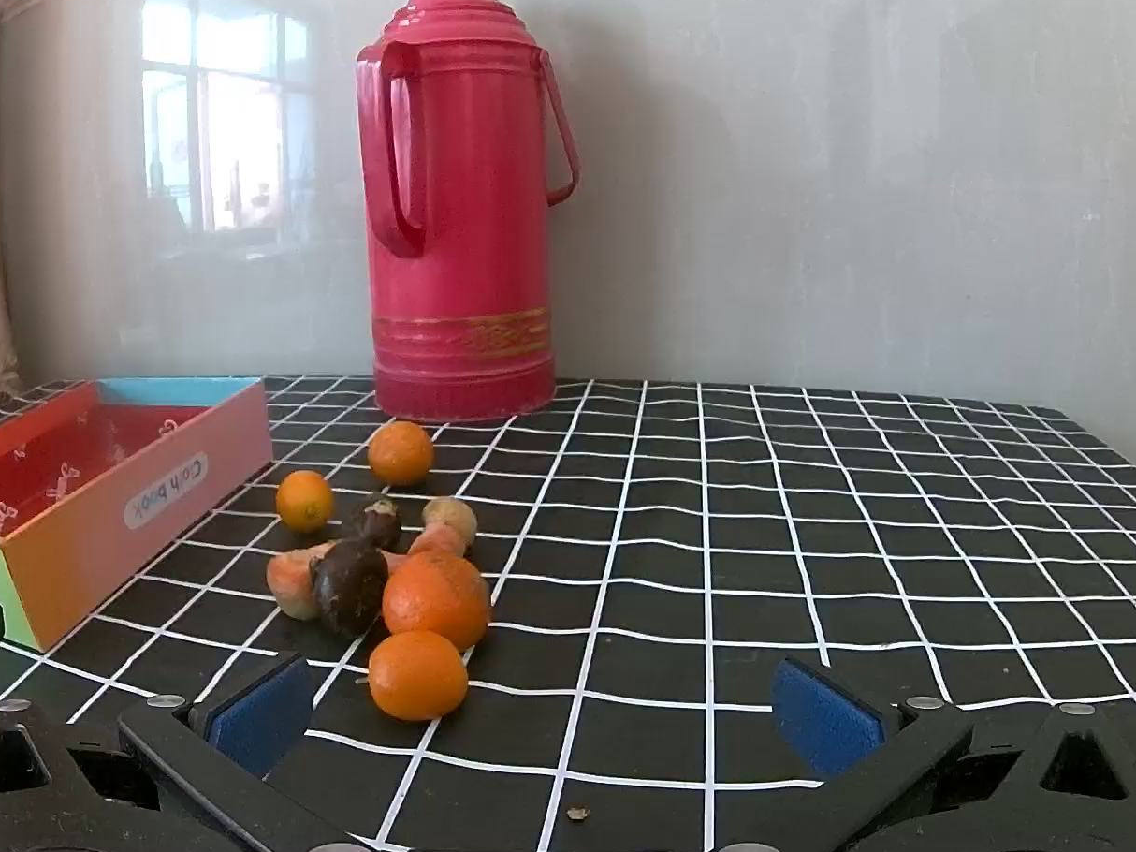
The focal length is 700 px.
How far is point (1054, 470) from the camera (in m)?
0.415
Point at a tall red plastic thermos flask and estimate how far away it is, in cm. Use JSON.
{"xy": [454, 78], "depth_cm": 42.1}
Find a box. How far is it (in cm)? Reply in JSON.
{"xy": [54, 525], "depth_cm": 25.7}
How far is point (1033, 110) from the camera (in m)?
0.460
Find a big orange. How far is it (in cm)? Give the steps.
Pixel: (439, 594)
Endpoints: (385, 585), (489, 609)
Size in pixels = sqrt((489 - 385)**2 + (609 - 585)**2) = 107 px
Physical size ~ 4.0 cm
Distance = focal length * physical size / size in pixels = 700 * 4.0 / 107 = 26.2 cm
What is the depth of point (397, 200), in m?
0.434
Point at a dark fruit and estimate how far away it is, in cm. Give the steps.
Pixel: (350, 577)
Endpoints: (336, 632), (358, 539)
Size in pixels = sqrt((358 - 336)**2 + (632 - 539)**2) = 96 px
Physical size ~ 3.8 cm
Distance = focal length * physical size / size in pixels = 700 * 3.8 / 96 = 27.7 cm
